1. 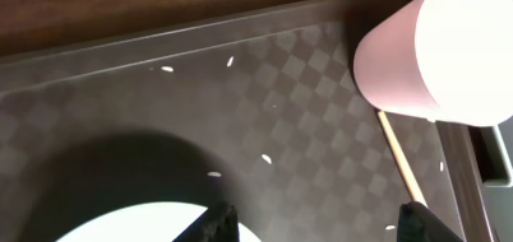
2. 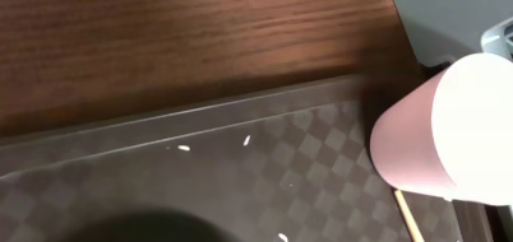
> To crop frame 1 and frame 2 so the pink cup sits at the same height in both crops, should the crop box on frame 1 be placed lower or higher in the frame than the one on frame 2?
higher
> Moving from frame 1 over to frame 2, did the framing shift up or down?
up
